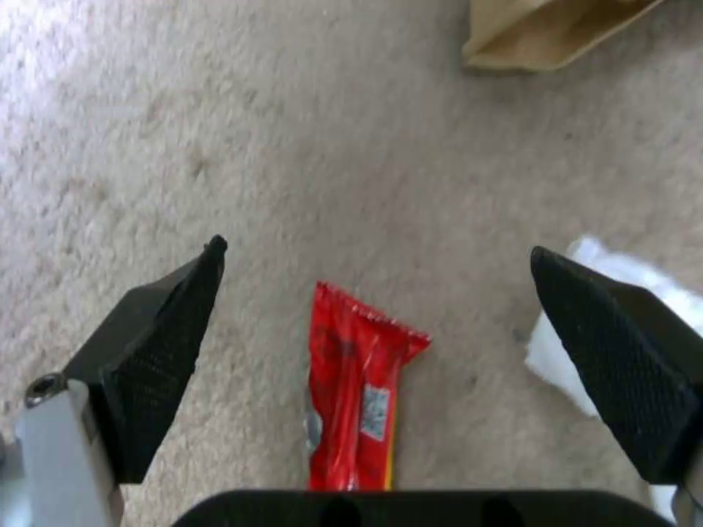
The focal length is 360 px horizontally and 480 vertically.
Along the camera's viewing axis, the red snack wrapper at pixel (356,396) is 5 inches out.
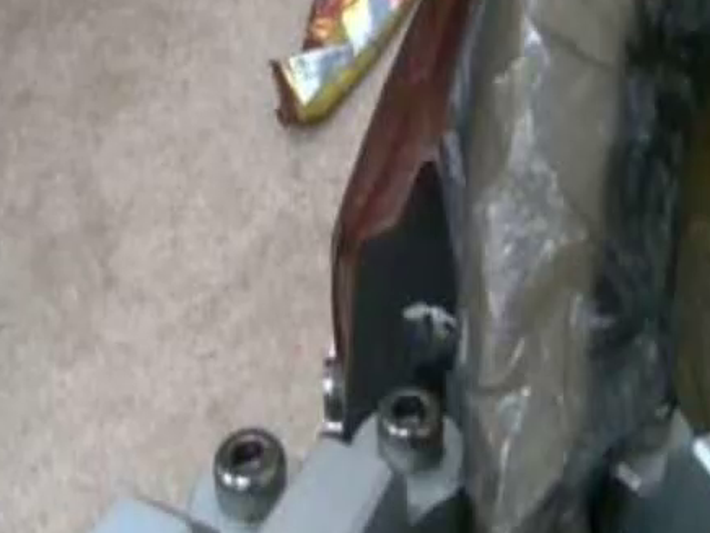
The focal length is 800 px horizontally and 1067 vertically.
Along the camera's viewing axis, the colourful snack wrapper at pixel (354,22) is 27 inches out.
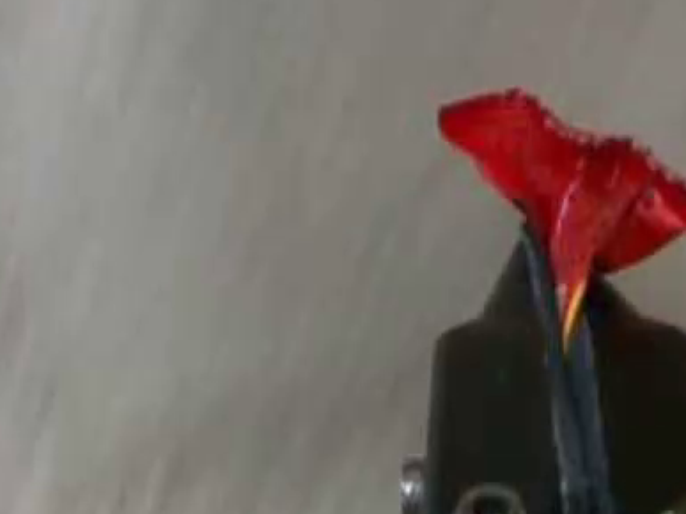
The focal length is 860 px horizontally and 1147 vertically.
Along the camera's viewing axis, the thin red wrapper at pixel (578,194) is 5 inches out.
